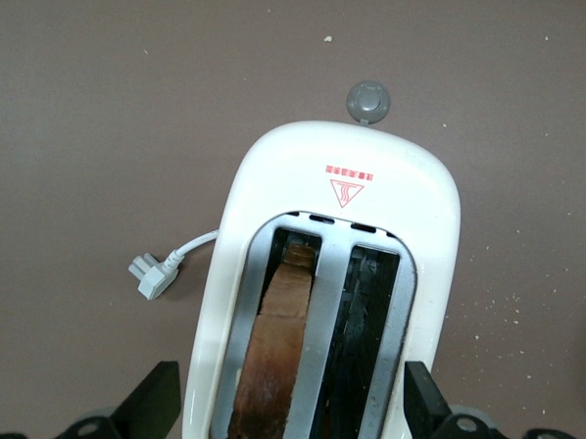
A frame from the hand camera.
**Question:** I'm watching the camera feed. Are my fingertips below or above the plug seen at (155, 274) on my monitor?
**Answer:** below

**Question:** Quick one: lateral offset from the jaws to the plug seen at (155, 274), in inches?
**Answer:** 5.3 inches to the left

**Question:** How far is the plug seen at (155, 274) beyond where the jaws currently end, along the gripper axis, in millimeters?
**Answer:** around 174 millimeters

